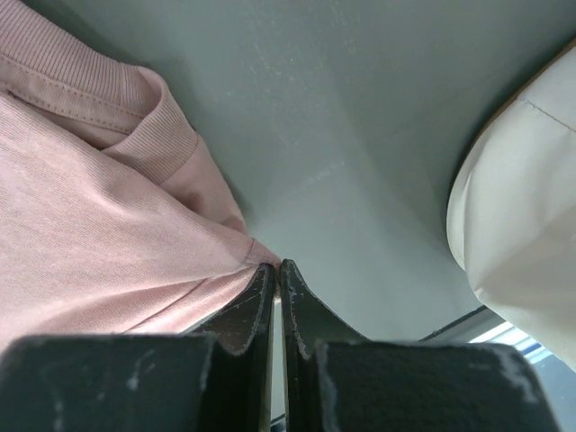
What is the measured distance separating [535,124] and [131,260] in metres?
0.196

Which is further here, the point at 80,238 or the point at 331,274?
the point at 331,274

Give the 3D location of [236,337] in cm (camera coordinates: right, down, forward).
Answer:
(-1.1, 2.4, 7.3)

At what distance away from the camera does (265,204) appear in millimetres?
180

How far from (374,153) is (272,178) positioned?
0.054 meters

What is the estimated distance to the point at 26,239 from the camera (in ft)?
0.504

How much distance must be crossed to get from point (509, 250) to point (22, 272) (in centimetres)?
22.5

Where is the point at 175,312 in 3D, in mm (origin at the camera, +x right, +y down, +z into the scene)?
(-56, 47, 176)

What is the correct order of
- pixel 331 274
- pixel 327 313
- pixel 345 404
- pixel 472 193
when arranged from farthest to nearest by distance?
1. pixel 331 274
2. pixel 472 193
3. pixel 327 313
4. pixel 345 404

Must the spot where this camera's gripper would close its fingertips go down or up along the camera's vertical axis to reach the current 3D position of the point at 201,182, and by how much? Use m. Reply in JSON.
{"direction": "up", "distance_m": 0.036}

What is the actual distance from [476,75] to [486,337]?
0.765ft

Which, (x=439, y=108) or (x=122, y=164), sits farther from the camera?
(x=439, y=108)

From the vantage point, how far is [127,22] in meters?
0.125

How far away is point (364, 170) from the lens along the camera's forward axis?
0.183 m

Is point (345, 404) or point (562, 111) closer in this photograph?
point (345, 404)

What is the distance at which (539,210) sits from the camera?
15.6 centimetres

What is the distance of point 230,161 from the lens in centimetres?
16.3

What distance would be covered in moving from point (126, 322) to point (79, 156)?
0.087 metres

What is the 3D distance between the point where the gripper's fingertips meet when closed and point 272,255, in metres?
0.011

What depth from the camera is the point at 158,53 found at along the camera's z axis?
0.434 ft

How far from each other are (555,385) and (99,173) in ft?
1.671

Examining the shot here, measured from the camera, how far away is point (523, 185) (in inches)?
6.35

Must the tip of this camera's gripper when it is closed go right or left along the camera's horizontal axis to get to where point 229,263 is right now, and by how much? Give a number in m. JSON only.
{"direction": "left", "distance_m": 0.022}

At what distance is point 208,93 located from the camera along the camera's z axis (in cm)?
14.4

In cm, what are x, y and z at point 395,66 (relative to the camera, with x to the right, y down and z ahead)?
(4.8, -6.9, 15.7)

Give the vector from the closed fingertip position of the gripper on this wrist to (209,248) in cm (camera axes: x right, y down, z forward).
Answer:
(-3.1, -0.7, 0.7)

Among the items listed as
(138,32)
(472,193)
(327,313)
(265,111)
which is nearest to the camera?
(327,313)
